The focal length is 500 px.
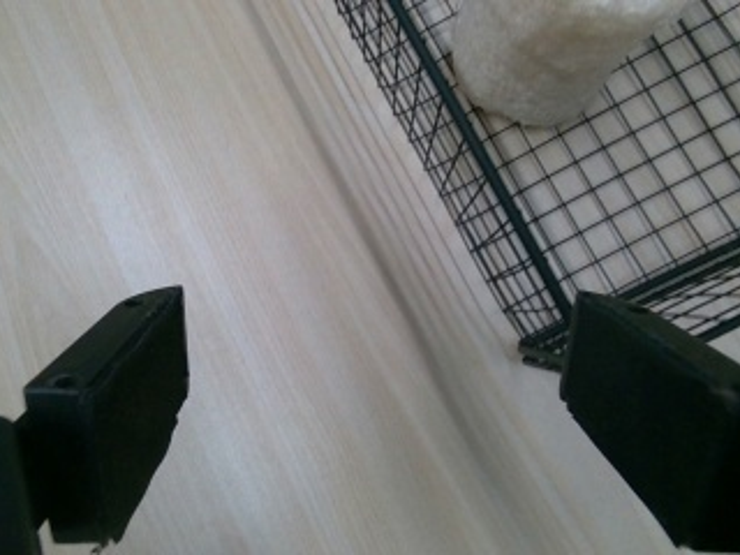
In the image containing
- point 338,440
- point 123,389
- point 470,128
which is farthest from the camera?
point 338,440

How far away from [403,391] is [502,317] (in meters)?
0.050

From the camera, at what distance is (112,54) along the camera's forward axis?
220mm

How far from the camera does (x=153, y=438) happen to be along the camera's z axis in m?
0.080

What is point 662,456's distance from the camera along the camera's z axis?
0.248 feet

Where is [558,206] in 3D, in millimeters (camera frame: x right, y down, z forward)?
(75, -28, 209)

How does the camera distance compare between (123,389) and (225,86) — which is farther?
(225,86)

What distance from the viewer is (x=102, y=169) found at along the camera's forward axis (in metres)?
0.215

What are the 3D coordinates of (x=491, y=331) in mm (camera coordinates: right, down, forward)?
(48, 22, 206)

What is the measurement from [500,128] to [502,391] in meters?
0.107

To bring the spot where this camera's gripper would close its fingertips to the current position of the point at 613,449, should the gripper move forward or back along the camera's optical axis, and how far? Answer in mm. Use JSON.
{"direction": "back", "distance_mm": 26}

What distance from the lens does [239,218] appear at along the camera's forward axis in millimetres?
212

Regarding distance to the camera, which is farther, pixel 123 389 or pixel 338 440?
pixel 338 440

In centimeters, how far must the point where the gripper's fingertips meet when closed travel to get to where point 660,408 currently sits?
5.8

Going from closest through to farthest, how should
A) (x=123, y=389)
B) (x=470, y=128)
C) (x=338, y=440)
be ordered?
(x=123, y=389) → (x=470, y=128) → (x=338, y=440)

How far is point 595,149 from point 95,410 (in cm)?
20.8

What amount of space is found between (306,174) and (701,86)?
0.537 ft

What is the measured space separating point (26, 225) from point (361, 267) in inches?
6.00

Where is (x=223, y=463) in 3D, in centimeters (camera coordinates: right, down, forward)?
(-6.1, 7.7, 20.3)

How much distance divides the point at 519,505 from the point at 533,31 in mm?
169

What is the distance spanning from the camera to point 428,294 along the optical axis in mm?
208

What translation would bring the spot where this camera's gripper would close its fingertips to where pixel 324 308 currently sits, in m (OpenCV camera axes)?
(-0.018, 0.007, 0.096)

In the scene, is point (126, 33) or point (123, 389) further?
point (126, 33)

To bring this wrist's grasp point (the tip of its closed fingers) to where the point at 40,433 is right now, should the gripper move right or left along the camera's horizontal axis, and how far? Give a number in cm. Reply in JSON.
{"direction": "left", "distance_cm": 4.1}

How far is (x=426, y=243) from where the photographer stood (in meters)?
0.210

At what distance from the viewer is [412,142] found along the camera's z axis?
0.690 feet

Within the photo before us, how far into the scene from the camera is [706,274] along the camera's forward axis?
20.5cm
